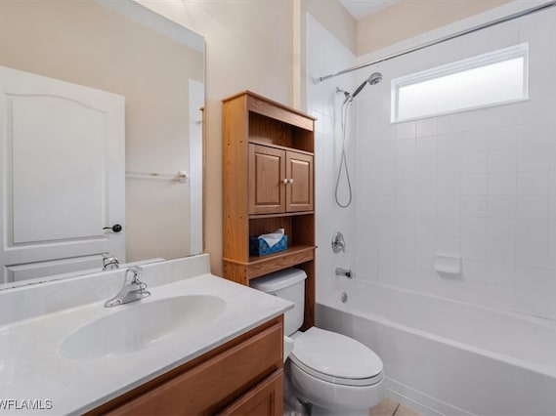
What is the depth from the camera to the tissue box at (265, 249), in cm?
147.0
